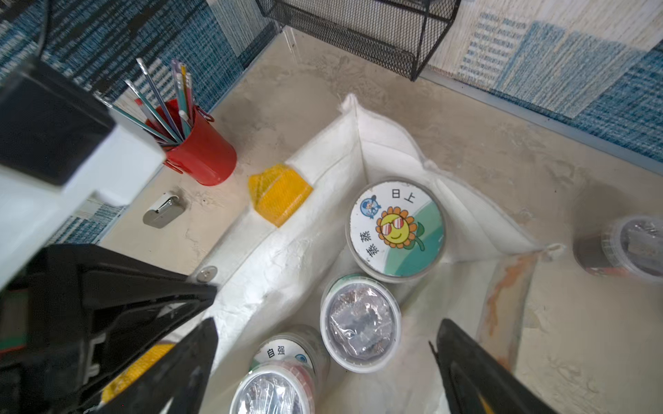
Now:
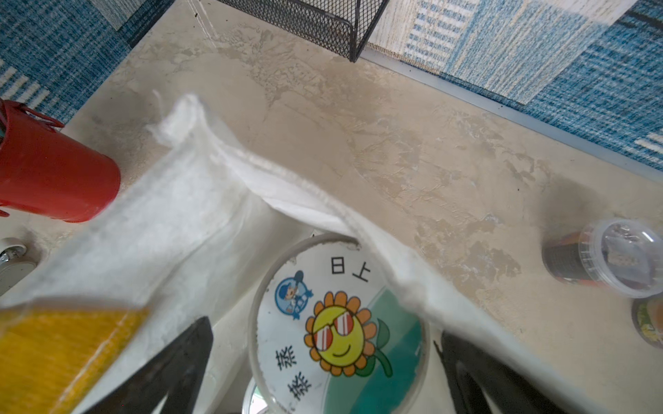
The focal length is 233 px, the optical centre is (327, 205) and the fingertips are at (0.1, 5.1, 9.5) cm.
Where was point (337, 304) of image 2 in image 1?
[395, 213]
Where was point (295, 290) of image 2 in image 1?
[371, 204]
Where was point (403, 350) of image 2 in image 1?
[431, 238]
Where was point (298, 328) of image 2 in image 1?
[372, 223]
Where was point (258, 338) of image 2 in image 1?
[350, 226]
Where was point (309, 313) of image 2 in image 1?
[378, 216]
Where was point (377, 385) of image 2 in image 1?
[415, 254]
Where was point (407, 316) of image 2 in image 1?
[436, 221]
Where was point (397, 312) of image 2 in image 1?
[429, 219]
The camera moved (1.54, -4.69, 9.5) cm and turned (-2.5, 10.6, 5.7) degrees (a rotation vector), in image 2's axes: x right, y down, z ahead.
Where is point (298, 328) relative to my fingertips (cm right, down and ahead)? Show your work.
In image 1: (372, 223)
Lens distortion: small
Corrected for the turn = (372, 223) rotated by (2.5, -10.6, -5.7) degrees = (329, 210)
Parallax in y = 210 − 328 = -118 px
Pixels from centre = 210 − 205 = 5 px
Depth = (focal length × move down − pixels from centre × move ahead) ÷ parallax = (233 × (-4.69) − 5 × 9.5) ÷ (-118) = (-1092.77 − 47.5) ÷ (-118) = -1140.27 ÷ (-118) = 9.7 cm
Right of the camera ≈ -1.2 cm
Down from the camera ≈ 4.8 cm
Offset = (right, down, depth) − fingertips = (-1.2, 4.8, 9.7) − (0.1, 5.1, 9.5) = (-1.3, -0.3, 0.2) cm
Is that point where the fingertips would close? yes
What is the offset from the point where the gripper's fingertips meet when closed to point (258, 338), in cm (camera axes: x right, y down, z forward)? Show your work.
In image 1: (350, 226)
Lens distortion: small
Corrected for the turn = (350, 226) rotated by (2.5, -10.6, -5.7) degrees = (308, 216)
Parallax in y = 216 − 338 = -122 px
Pixels from centre = 216 − 205 = 11 px
Depth = (focal length × move down − pixels from centre × move ahead) ÷ parallax = (233 × (-4.69) − 11 × 9.5) ÷ (-122) = (-1092.77 − 104.5) ÷ (-122) = -1197.27 ÷ (-122) = 9.8 cm
Right of the camera ≈ -2.9 cm
Down from the camera ≈ 5.2 cm
Offset = (right, down, depth) − fingertips = (-2.9, 5.2, 9.8) − (0.1, 5.1, 9.5) = (-3.0, 0.1, 0.3) cm
Is that point where the fingertips would close? maybe
